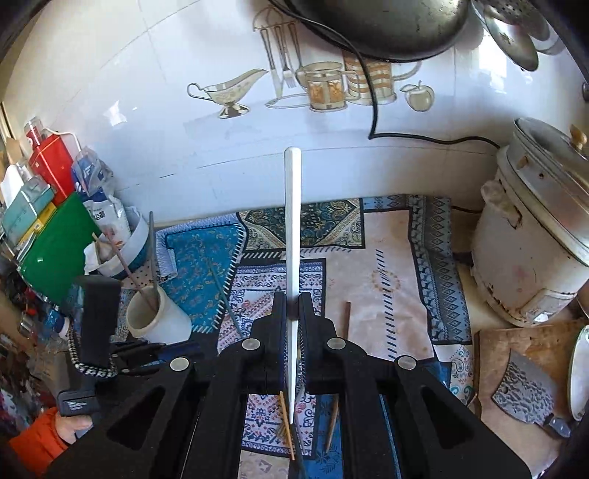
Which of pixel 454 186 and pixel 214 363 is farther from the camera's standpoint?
pixel 454 186

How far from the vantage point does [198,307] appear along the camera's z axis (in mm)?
389

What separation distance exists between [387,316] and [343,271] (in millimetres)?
109

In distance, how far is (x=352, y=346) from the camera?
0.074 m

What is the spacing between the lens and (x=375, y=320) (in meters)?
0.309

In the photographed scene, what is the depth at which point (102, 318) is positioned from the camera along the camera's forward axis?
0.356ft

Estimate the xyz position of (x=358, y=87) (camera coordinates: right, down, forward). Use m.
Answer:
(0.096, -0.213, 0.247)

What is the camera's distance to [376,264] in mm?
374

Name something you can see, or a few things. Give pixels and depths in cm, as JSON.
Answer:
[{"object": "white chopstick", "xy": [293, 228], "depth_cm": 10.2}]

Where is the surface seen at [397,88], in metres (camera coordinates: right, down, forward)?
(0.152, -0.214, 0.234)

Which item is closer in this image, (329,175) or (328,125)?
(328,125)

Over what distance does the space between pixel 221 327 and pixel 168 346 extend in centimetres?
15.3

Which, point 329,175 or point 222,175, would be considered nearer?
point 329,175

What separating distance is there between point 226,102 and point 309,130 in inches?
5.37

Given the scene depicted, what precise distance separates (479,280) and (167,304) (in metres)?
0.497

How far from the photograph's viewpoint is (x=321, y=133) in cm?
31.3

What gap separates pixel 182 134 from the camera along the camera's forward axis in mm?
337

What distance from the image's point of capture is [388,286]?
12.91 inches
